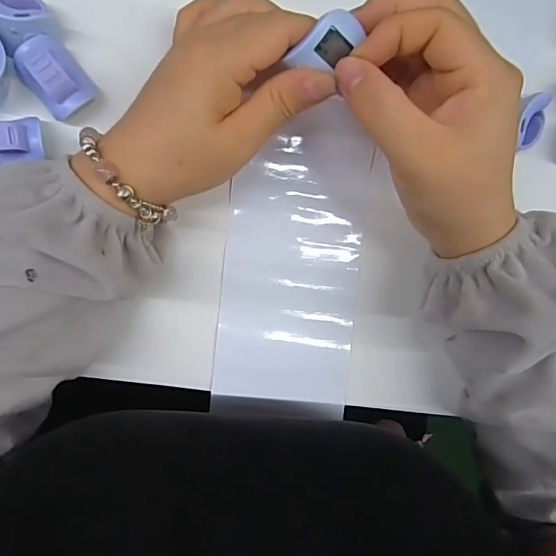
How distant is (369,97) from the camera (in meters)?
0.199

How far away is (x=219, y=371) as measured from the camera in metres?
0.289

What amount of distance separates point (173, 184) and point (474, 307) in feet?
0.517

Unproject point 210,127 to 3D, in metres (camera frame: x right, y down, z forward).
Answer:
(-0.031, -0.070, 0.211)

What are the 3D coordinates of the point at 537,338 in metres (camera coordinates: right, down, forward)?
(0.118, 0.027, 0.211)

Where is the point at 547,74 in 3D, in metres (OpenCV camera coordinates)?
(0.177, -0.134, 0.301)

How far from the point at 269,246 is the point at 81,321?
0.386 ft

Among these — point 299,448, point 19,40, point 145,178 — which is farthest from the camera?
point 299,448

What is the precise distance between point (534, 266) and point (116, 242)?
202mm

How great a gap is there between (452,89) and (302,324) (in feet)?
0.526

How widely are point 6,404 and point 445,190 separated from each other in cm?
23.3

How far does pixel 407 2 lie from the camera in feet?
0.686

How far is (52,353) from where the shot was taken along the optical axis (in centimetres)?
23.4

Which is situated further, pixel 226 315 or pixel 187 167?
pixel 226 315

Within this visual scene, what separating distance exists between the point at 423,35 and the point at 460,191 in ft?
0.228

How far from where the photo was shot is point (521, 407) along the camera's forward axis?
0.247 m

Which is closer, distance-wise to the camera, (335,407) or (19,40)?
(19,40)

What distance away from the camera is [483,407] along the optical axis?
26.1 centimetres

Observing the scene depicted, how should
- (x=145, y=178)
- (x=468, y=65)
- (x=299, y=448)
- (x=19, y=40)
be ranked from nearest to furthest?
1. (x=468, y=65)
2. (x=145, y=178)
3. (x=19, y=40)
4. (x=299, y=448)

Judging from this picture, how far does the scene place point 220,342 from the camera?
28.8cm

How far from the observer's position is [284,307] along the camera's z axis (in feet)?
0.971

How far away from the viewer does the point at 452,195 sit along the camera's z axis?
20.6 centimetres

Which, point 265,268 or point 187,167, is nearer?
point 187,167
